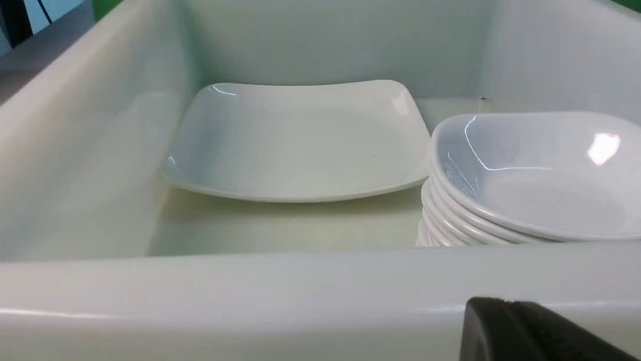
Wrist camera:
Please tell me the depth of the spot at pixel column 332, row 233 as seen from the camera.
a: 39.7 centimetres
b: 62.9 centimetres
c: 25.0 centimetres
d: 99.6 centimetres
Answer:
a
For this image, determine the depth of the spot at pixel column 163, row 155.
a: 73.4 centimetres
b: 44.4 centimetres
Answer:
b
Depth reading at the spot at pixel column 532, row 56?
a: 102.6 centimetres
b: 25.3 centimetres
c: 51.0 centimetres
Answer:
c
the depth at the spot at pixel column 243, row 64?
a: 59.1 centimetres
b: 92.7 centimetres
c: 24.1 centimetres
d: 37.7 centimetres
Answer:
a
How far is the spot at pixel column 280, row 260 from me, looking through this camera?
a: 75.3 centimetres
b: 34.4 centimetres
c: 15.7 centimetres
Answer:
c
What is the distance between the spot at pixel column 163, row 155 and the spot at pixel column 280, row 260, measured point to point?
a: 112.0 centimetres
b: 31.5 centimetres
c: 211.2 centimetres
d: 59.4 centimetres
Answer:
b
Say the depth of the spot at pixel column 266, row 201.
a: 42.3 centimetres
b: 98.5 centimetres
c: 64.6 centimetres
d: 150.2 centimetres
Answer:
a
